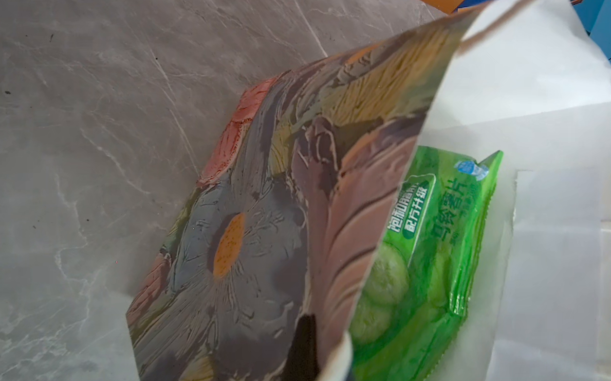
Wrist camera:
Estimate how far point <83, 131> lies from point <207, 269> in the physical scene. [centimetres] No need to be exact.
22 cm

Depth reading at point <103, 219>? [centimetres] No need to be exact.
30 cm

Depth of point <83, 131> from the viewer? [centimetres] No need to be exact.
31 cm

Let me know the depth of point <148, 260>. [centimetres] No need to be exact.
31 cm

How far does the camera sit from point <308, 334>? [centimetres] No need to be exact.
9 cm

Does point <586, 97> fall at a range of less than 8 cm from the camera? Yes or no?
no

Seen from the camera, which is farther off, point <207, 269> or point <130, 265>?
point <130, 265>

